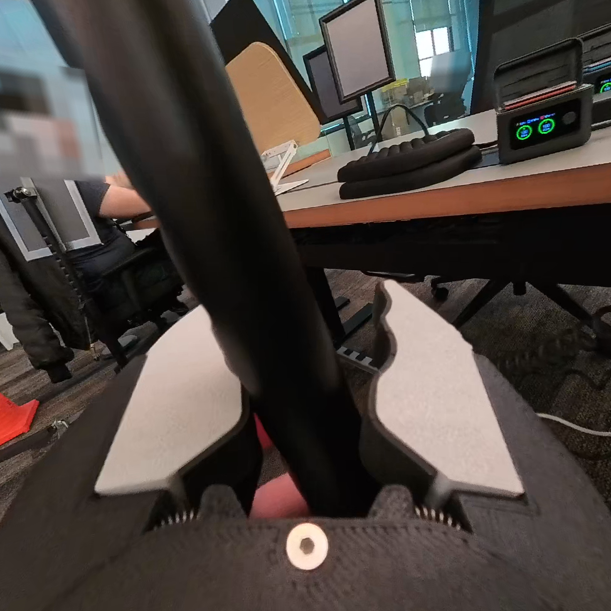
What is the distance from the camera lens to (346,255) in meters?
0.61

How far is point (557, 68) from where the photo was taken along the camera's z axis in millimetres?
341

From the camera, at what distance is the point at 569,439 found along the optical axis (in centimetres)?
75.2

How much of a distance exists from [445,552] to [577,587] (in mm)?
20

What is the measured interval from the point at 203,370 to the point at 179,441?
21 mm

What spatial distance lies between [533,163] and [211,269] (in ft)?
1.25

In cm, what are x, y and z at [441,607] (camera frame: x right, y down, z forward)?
(1.8, 3.9, 4.2)

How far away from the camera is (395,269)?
537 millimetres

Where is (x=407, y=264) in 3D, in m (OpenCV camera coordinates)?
(0.156, -0.061, 0.514)

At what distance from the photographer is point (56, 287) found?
1196mm

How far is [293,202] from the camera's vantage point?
0.65 metres

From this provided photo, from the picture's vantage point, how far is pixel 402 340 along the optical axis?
0.312 feet

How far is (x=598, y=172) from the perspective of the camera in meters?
0.26

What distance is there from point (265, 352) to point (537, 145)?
1.286 feet

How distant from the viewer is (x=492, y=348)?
1089 mm

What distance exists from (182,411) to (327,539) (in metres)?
0.04

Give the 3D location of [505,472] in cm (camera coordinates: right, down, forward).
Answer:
(3.7, 3.1, 6.2)

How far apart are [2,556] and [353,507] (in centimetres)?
7.3
